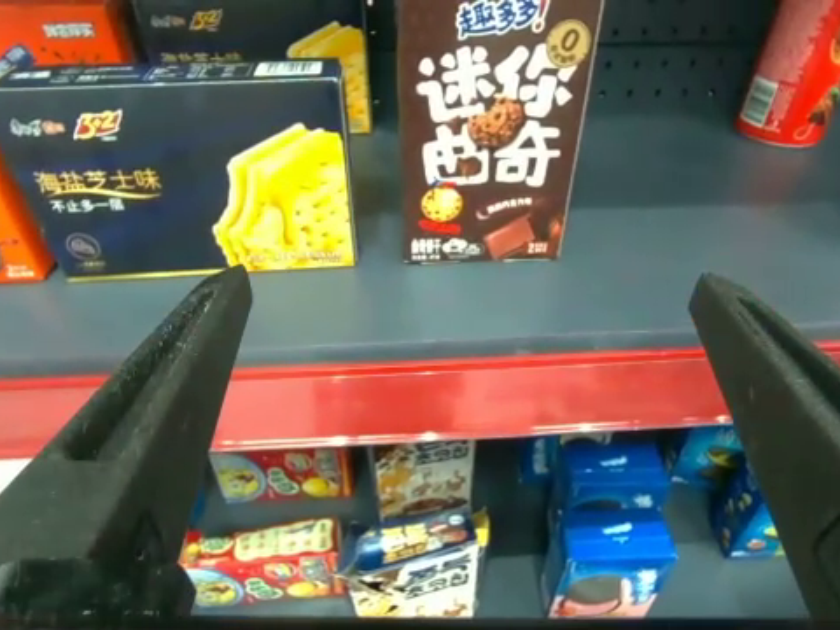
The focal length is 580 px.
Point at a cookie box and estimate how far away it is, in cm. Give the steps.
Location: (499, 130)
Opposite edges: (401, 131), (580, 131)
Size in the image = 580 - 401 = 179 px
Actual size ~ 8.8 cm
Distance = focal length * actual size / size in the image = 580 * 8.8 / 179 = 28.5 cm
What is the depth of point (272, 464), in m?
0.598
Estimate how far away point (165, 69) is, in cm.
26.6
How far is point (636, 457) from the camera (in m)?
0.566
